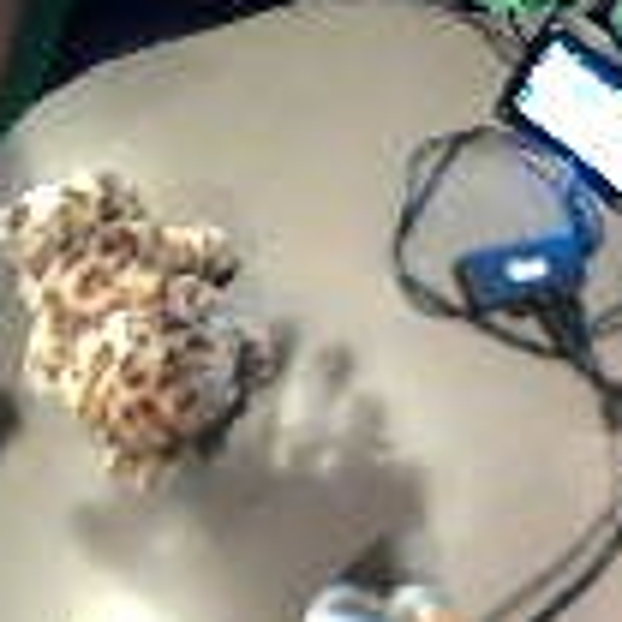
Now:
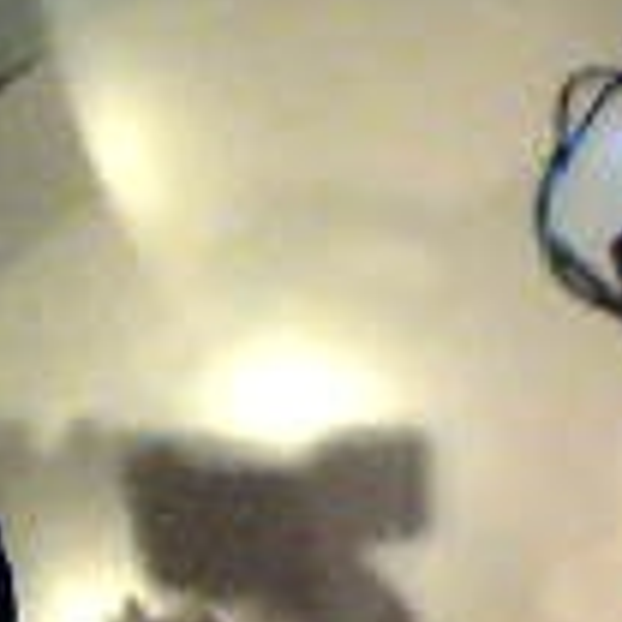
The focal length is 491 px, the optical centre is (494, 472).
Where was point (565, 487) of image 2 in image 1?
[425, 449]
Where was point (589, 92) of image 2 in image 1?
[432, 153]
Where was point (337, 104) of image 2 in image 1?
[240, 214]
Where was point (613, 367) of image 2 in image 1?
[454, 361]
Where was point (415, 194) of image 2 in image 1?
[299, 269]
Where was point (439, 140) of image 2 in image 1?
[312, 225]
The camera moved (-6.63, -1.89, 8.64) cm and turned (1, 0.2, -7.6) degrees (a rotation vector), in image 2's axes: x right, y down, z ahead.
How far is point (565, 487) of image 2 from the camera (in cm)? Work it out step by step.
In image 1: (425, 449)
Lens distortion: small
Corrected for the turn = (425, 449) rotated by (-1, -0.2, 7.6) degrees = (426, 449)
Disparity in x = 426 - 565 = -139 px
Pixels from centre = 426 - 494 = -68 px
Depth = (focal length * move right - pixels from centre * move ahead) / disparity = (491 * (-6.63) - (-68) * 8.64) / (-139) = (-3255.33 - (-587.52)) / (-139) = -2667.81 / (-139) = 19.2 cm
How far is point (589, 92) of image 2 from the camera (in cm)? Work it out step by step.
In image 1: (432, 153)
Lens distortion: too large to triangulate
Estimated depth: about 20.0 cm
